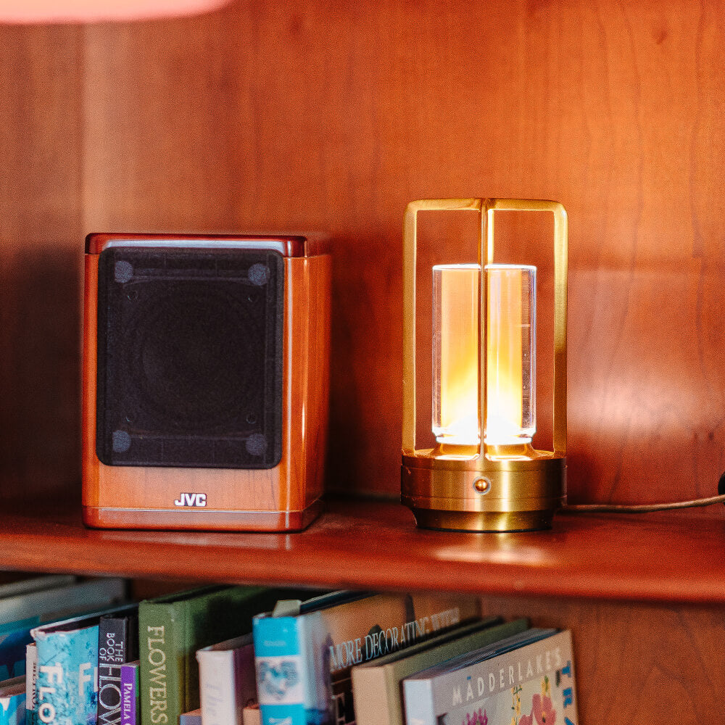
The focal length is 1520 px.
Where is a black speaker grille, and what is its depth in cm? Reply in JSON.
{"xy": [189, 357], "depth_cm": 92.4}
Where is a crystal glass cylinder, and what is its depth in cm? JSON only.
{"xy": [498, 351], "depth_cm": 92.9}
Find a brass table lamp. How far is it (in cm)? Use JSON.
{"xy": [505, 393], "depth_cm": 93.0}
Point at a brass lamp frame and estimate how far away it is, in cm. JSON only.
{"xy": [479, 471], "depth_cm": 90.1}
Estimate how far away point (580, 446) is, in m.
1.032
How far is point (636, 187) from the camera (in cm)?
101.7
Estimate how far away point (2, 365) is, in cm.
109.6
